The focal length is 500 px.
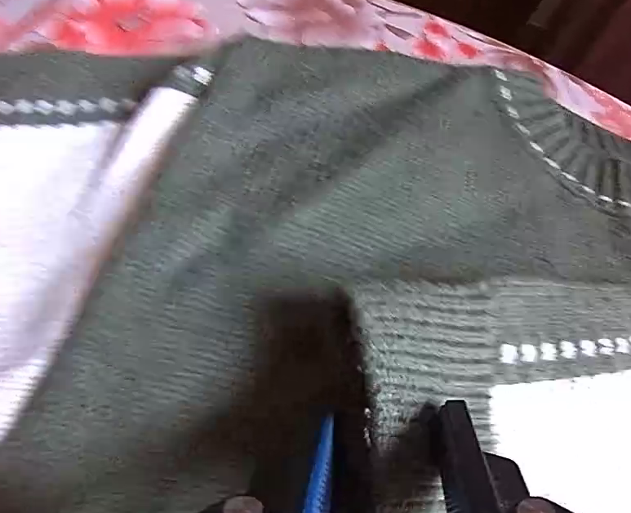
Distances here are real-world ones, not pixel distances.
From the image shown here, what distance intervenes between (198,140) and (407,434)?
11.2 centimetres

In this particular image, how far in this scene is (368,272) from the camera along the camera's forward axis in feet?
0.504

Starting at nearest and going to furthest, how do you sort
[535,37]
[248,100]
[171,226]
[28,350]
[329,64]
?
[28,350] → [171,226] → [248,100] → [329,64] → [535,37]

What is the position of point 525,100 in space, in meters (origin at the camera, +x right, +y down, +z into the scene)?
(0.100, -0.077, 0.221)

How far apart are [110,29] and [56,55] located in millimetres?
38

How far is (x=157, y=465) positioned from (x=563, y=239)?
167 millimetres

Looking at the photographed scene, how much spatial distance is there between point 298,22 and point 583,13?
1.238 meters

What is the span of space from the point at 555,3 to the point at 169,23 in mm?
1498

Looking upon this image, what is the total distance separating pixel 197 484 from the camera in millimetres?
111

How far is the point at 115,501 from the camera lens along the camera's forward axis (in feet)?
0.338

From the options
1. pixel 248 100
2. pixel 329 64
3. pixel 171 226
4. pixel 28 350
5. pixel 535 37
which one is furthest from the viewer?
pixel 535 37

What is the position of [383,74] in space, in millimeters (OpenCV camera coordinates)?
(28, -79, 206)

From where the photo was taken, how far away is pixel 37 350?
0.115 meters

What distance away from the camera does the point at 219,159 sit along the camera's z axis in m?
0.160

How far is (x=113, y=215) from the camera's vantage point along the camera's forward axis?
0.466 feet

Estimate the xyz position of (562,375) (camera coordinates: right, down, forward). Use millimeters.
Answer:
(78, 38, 143)

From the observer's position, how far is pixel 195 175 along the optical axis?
0.505 ft

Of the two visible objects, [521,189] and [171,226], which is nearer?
[171,226]

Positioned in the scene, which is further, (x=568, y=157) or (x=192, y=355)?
(x=568, y=157)

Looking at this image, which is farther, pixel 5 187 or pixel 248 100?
pixel 248 100

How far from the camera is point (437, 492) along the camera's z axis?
110 mm

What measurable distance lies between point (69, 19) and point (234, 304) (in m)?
0.178

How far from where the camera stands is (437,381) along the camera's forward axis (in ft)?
0.415
